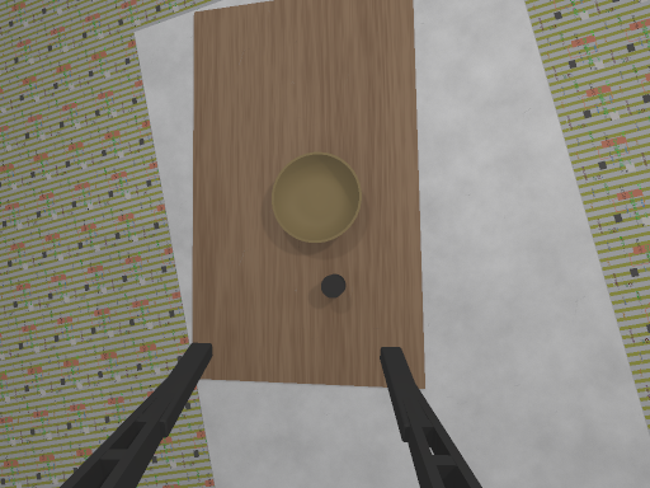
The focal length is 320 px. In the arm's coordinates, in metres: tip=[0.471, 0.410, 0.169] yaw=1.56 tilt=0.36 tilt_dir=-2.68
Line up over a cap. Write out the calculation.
Cap: pixel (333, 286)
Spot straight below the gripper: (348, 291)
Gap right in the image: about -0.016 m
Gap up in the image: about 0.009 m
Image right, in the arm's axes = (cos(yaw), sin(yaw)) = (cos(1.56), sin(1.56)) = (0.011, 1.000)
Image up, in the arm's axes = (-sin(yaw), cos(yaw)) = (-1.000, 0.011)
Move = gap right * image right + gap up * image up = -0.016 * (0.011, 1.000) + 0.009 * (-1.000, 0.011) = (-0.009, -0.016) m
Target = tip + move = (0.471, 0.410) + (-0.009, -0.016) = (0.462, 0.394) m
Distance to move = sqrt((-0.009)^2 + (-0.016)^2) = 0.018 m
Lined up before the move (within 0.02 m)? 0.018 < 0.02, so yes
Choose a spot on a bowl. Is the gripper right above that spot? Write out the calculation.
Bowl: pixel (316, 197)
Spot straight below the gripper: (348, 291)
Gap right in the image: about -0.042 m
Gap up in the image: about 0.121 m
Image right, in the arm's axes = (cos(yaw), sin(yaw)) = (cos(1.56), sin(1.56)) = (0.011, 1.000)
Image up, in the arm's axes = (-sin(yaw), cos(yaw)) = (-1.000, 0.011)
Move = gap right * image right + gap up * image up = -0.042 * (0.011, 1.000) + 0.121 * (-1.000, 0.011) = (-0.121, -0.041) m
Target = tip + move = (0.471, 0.410) + (-0.121, -0.041) = (0.350, 0.369) m
Distance to move = sqrt((-0.121)^2 + (-0.041)^2) = 0.128 m
Lined up (within 0.02 m)? 0.128 >= 0.02, so no
